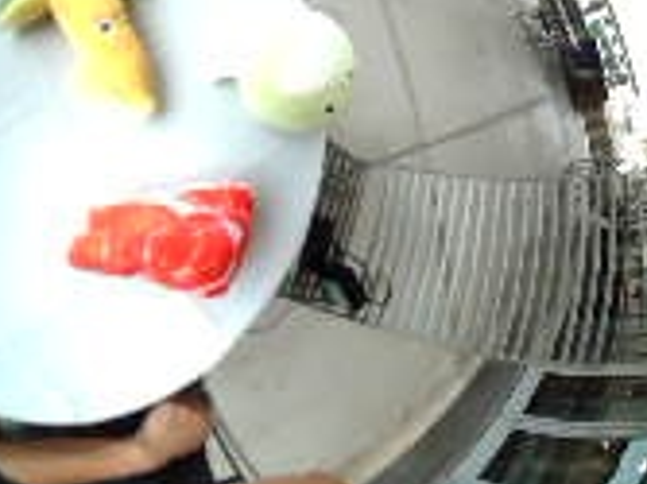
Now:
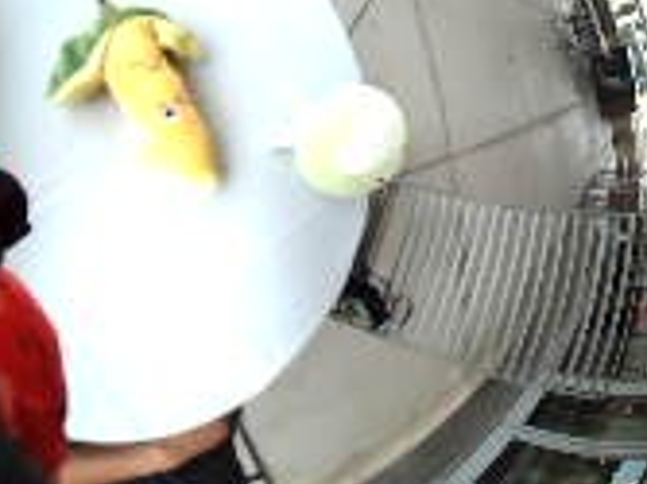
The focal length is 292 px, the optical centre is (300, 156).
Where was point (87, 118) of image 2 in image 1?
[31, 46]
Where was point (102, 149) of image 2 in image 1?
[44, 75]
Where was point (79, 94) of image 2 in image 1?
[23, 17]
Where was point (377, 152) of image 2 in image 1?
[320, 65]
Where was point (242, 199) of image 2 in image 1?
[181, 128]
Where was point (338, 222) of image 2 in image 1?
[289, 159]
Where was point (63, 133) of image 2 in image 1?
[6, 61]
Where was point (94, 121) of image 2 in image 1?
[38, 50]
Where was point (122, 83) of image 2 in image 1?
[63, 2]
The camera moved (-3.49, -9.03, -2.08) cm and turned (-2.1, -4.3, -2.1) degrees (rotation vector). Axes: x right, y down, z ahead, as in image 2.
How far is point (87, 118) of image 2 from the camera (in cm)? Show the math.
Same point in image 1: (31, 46)
Lens distortion: too large to triangulate
Depth by eye ≈ 25.2 cm
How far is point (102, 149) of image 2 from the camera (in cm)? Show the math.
Same point in image 1: (44, 75)
Lens distortion: too large to triangulate
Depth by eye ≈ 25.7 cm
